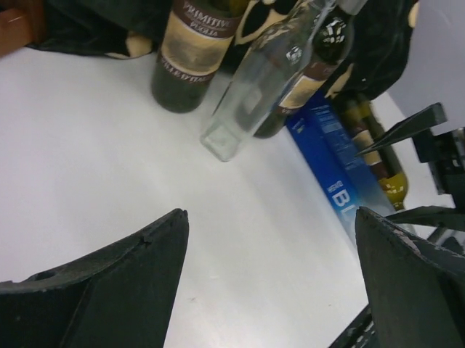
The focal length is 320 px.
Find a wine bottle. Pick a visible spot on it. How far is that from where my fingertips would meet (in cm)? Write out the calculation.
Where the fingertips would meet: pixel (270, 214), depth ≈ 14.9 cm
Wine bottle: pixel (204, 19), depth ≈ 30.8 cm
Ahead = object depth - fingertip depth = 30.8 - 14.9 = 15.9 cm
Right of the fingertips ≈ -6.7 cm
Down from the fingertips ≈ -17.2 cm
Straight-line distance = sqrt(ahead^2 + right^2 + down^2) = sqrt(15.9^2 + (-6.7)^2 + (-17.2)^2) = 24.4 cm
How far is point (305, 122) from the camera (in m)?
0.49
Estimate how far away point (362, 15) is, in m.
0.46
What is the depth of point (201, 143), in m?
0.43
